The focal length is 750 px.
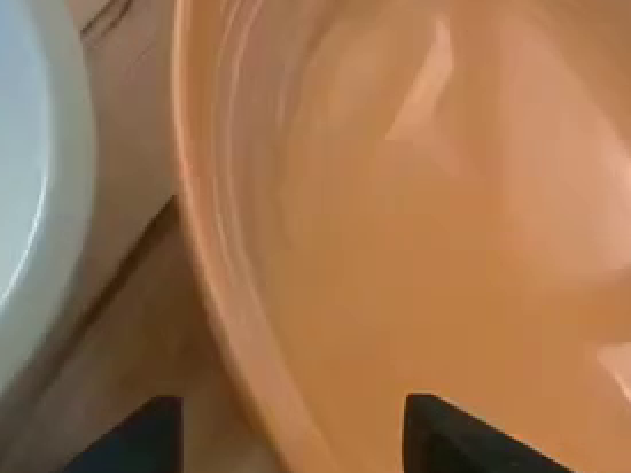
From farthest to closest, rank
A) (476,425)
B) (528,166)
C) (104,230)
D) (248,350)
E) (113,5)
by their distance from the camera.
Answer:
1. (528,166)
2. (113,5)
3. (104,230)
4. (248,350)
5. (476,425)

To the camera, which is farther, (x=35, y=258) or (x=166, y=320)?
(x=166, y=320)

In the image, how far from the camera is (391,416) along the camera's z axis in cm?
16.3

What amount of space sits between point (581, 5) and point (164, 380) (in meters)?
0.17

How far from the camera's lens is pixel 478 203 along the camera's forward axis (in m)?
0.20

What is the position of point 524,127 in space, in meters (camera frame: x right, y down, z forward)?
(0.058, -0.030, 0.219)

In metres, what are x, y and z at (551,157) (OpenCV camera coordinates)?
(0.066, -0.022, 0.221)

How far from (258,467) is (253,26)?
9.1cm

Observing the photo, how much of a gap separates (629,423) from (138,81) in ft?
0.49

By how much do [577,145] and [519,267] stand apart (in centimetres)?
5.0

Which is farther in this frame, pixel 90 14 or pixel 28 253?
pixel 90 14

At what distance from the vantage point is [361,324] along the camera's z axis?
16.7 cm

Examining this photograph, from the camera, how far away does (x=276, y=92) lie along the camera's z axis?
17.0cm

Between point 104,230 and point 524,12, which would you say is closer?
point 104,230

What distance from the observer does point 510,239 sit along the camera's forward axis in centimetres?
20.2

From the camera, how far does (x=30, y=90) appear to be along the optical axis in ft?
0.41

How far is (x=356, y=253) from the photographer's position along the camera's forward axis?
17.4cm

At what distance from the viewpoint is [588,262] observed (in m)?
0.21

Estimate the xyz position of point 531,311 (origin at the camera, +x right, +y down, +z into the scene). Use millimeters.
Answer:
(55, 20, 197)

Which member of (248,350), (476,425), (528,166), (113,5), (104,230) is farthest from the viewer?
(528,166)

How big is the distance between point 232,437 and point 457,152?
100 mm

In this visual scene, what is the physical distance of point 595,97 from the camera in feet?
0.78

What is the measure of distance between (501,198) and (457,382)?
55 millimetres
